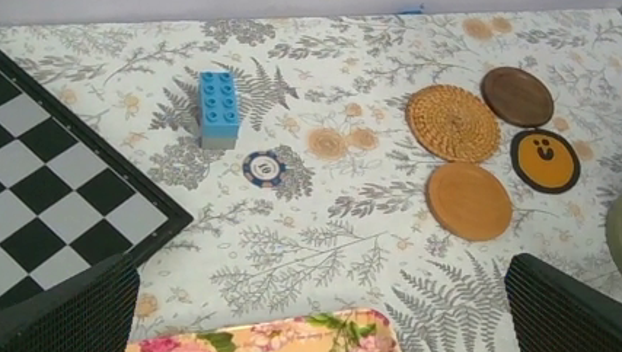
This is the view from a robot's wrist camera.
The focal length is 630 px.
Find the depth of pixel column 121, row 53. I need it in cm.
Roughly 63.9 centimetres
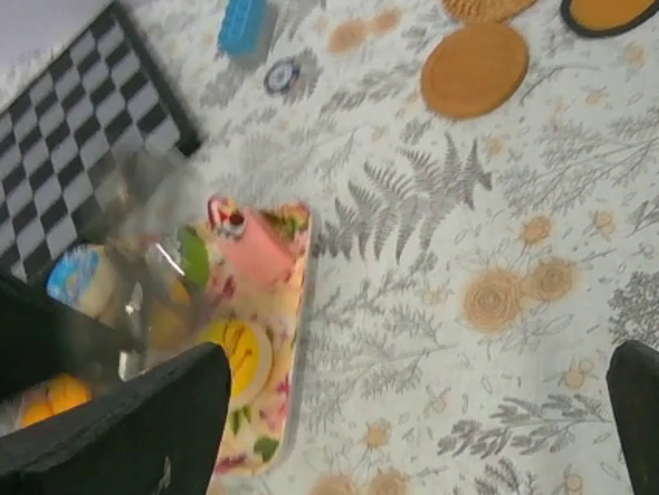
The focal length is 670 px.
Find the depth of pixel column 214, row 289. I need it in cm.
Roughly 57.7 centimetres
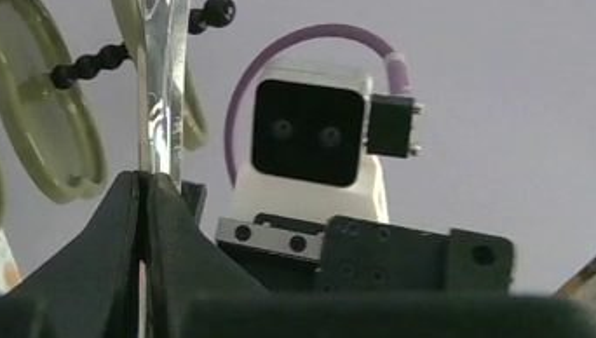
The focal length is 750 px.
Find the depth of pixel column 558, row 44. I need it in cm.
Roughly 85.2 centimetres
